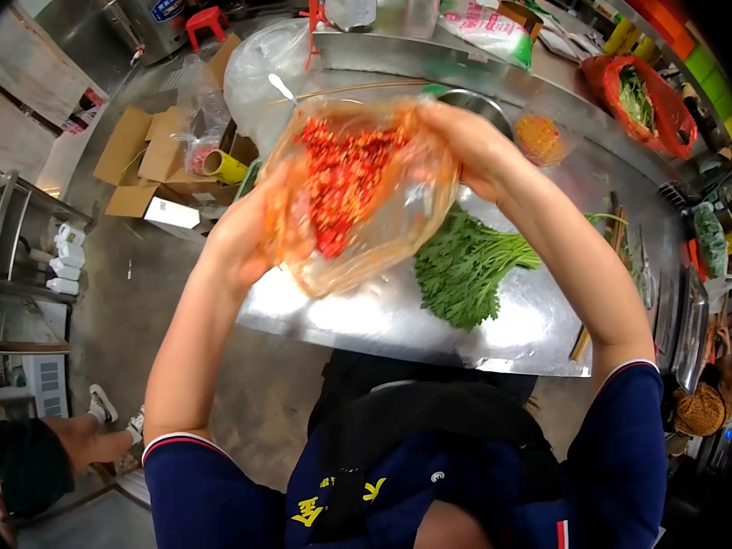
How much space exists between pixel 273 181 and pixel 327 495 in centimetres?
26.3

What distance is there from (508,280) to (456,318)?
13.6 centimetres

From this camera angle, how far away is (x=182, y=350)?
20.1 centimetres

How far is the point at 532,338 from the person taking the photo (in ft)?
1.483

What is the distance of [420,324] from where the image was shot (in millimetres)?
430

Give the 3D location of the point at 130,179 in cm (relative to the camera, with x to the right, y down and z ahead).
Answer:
(-112.0, -46.4, 93.9)

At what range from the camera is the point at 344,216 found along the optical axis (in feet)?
0.817

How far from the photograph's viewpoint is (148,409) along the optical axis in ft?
0.638

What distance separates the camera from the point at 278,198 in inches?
8.60

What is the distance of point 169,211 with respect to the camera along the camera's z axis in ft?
3.021

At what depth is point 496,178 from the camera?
198 mm

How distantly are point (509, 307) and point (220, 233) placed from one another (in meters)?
0.548

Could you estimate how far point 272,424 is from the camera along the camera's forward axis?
3.395 feet

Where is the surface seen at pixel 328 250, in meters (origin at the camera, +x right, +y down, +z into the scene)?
(-0.034, -0.022, 0.261)

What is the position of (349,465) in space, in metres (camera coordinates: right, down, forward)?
(-0.010, 0.157, 0.192)
